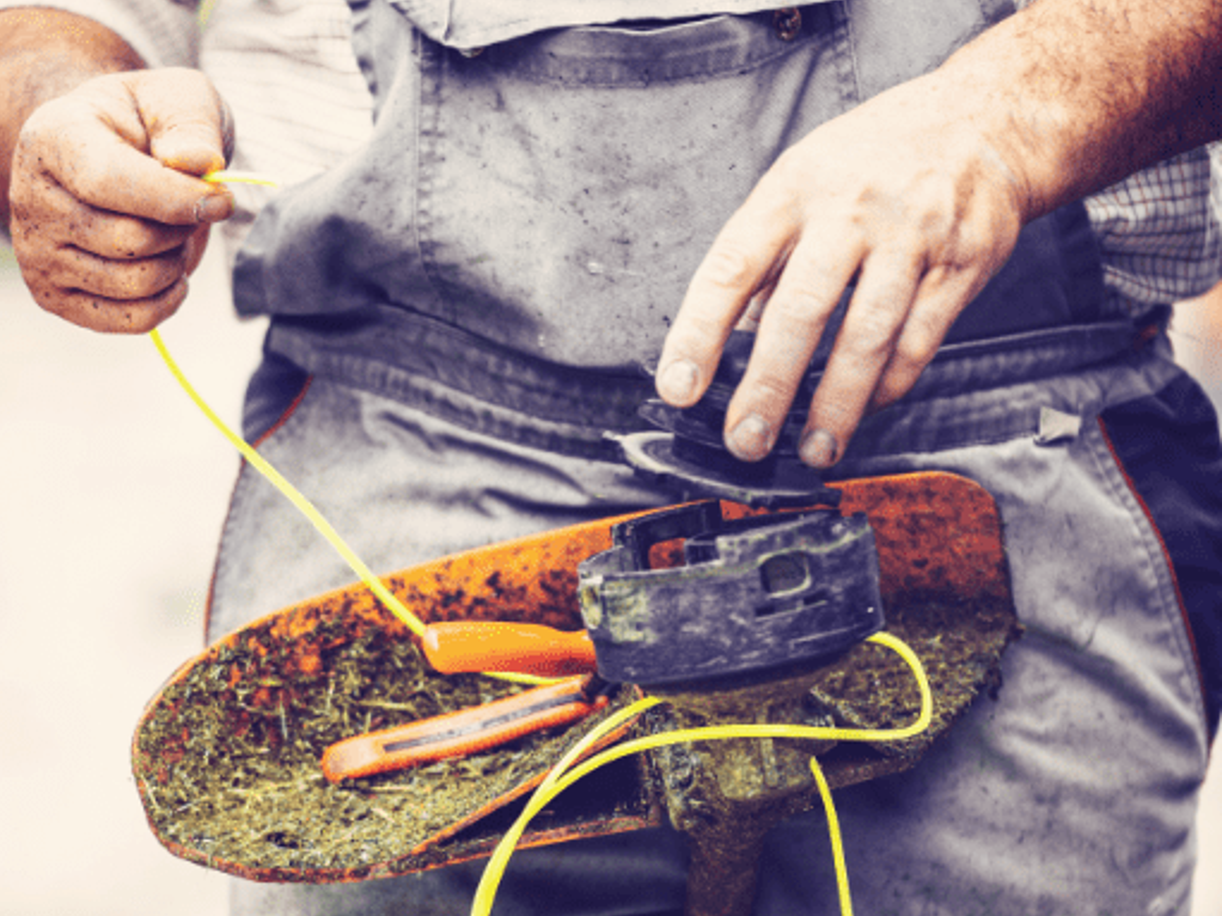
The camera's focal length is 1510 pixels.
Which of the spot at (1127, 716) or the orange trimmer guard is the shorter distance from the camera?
the orange trimmer guard
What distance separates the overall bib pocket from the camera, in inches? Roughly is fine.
approx. 23 inches
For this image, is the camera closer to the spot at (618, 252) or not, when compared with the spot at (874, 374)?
nope
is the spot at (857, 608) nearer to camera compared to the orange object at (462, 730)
yep
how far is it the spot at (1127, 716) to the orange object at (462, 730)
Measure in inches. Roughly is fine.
approx. 11 inches
